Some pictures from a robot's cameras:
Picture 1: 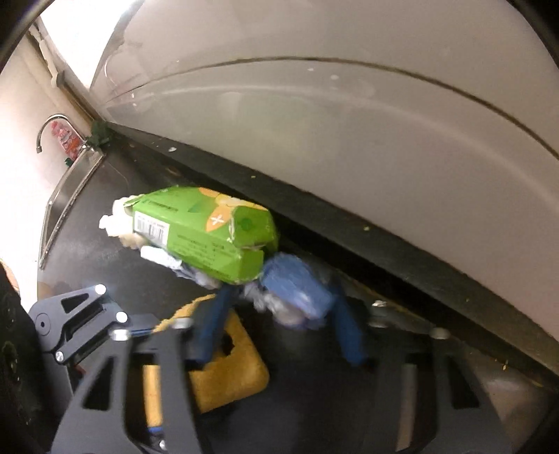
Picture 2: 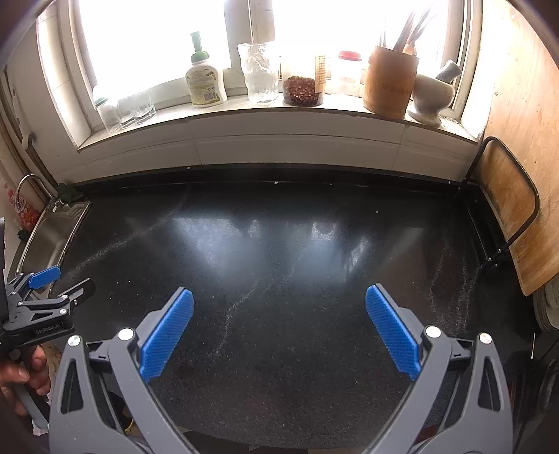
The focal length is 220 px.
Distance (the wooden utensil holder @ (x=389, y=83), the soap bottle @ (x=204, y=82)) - 34cm
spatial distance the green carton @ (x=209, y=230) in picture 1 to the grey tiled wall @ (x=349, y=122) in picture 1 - 8cm
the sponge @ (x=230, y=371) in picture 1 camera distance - 9cm
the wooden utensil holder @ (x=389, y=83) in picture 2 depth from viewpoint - 27cm
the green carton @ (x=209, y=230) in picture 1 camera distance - 10cm
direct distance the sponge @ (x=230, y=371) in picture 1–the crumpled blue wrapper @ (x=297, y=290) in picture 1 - 6cm
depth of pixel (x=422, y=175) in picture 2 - 42cm
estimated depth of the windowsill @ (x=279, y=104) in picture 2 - 35cm
